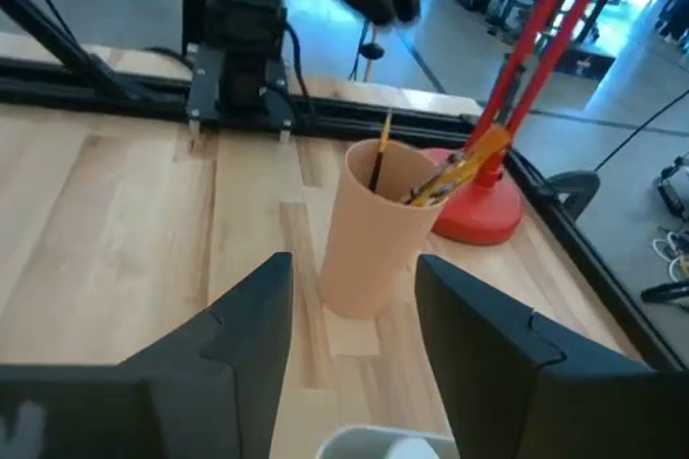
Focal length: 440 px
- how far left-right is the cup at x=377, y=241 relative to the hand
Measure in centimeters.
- 2.8 cm right
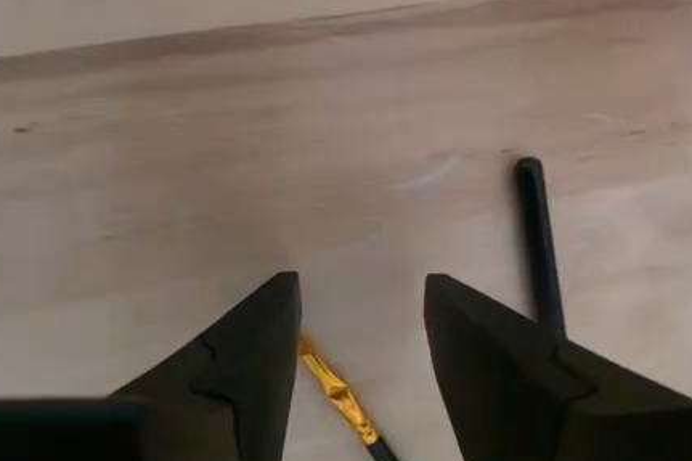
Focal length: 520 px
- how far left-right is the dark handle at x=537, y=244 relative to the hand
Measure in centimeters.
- 3.9 cm right
